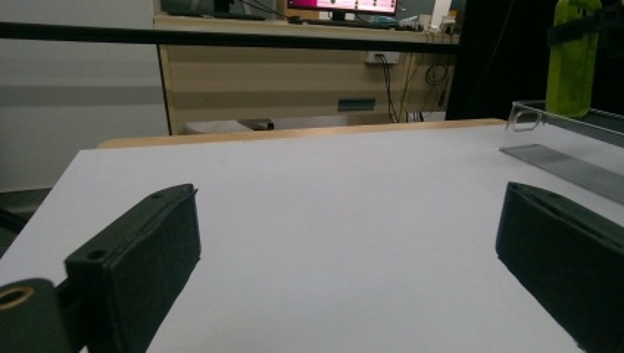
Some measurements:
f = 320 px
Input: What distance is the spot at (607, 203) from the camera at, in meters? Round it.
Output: 0.35
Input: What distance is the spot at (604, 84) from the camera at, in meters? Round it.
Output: 1.09
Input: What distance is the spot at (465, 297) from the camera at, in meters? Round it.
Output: 0.21
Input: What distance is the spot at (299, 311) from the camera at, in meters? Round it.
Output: 0.20
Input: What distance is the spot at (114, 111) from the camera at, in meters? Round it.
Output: 1.28
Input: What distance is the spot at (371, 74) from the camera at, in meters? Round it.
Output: 1.60
